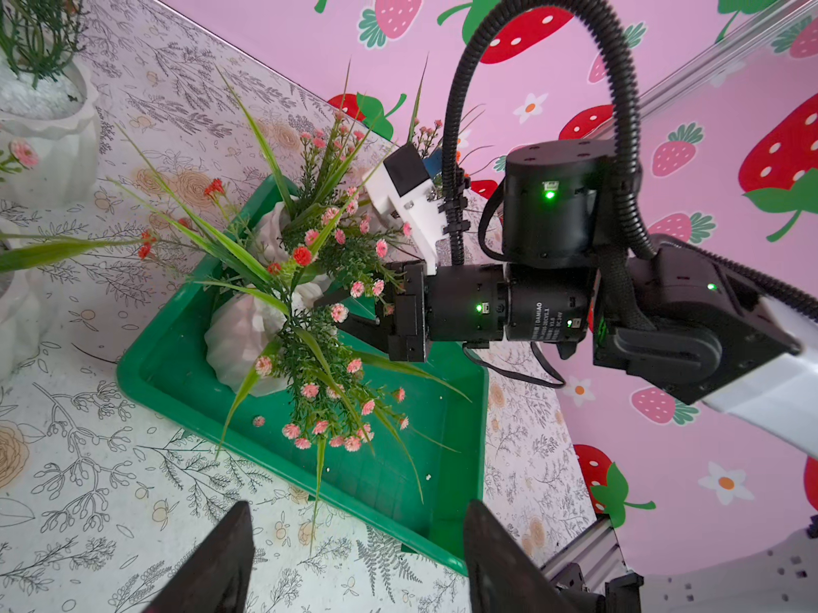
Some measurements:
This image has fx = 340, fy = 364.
> How far must the end effector travel sideways and vertically to aim directly at the potted gypsophila near 4,54?
left by 23.0 cm; up by 13.1 cm
> sideways offset the green storage box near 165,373 vs gripper
left by 16.1 cm
> After going 8 cm forward, am I still short of the potted gypsophila near 4,54? Answer yes or no.
yes
